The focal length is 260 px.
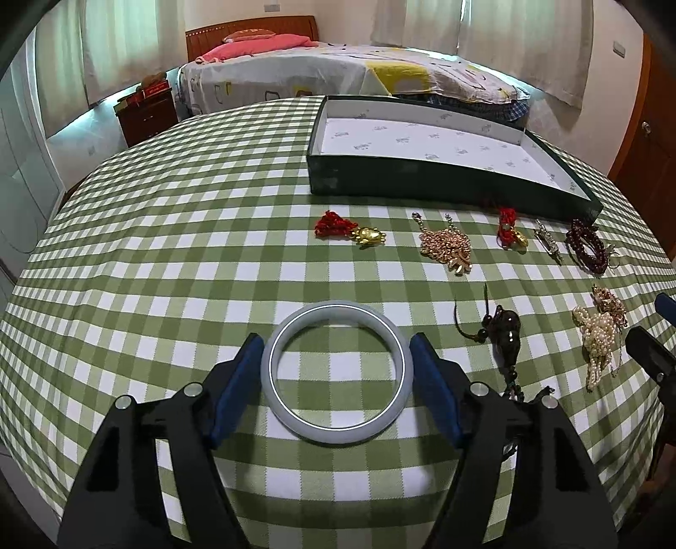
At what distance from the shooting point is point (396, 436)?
0.096 meters

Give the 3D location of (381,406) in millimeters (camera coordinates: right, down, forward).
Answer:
(19, 60, 105)

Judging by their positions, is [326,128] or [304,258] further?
[326,128]

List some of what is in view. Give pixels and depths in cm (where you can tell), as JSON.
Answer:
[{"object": "pale bangle", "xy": [337, 431]}, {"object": "checked worktop", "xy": [169, 254], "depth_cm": 16.3}]

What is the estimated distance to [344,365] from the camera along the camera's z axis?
0.388ft

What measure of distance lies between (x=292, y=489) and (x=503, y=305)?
15.2cm

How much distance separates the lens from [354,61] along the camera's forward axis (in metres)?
0.444

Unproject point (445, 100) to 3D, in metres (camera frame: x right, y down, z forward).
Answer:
(0.333, -0.538, 0.630)

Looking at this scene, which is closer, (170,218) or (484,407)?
(484,407)

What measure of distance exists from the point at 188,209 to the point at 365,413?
0.206 meters

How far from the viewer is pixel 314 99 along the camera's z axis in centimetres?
40.5

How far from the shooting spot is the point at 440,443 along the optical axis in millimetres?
92

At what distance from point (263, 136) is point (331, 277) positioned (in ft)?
0.785

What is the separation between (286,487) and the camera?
0.264 ft

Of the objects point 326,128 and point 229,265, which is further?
point 326,128

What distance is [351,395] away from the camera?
109 mm

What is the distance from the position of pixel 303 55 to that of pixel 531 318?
77.4cm

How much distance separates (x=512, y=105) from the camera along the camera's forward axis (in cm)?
97.0
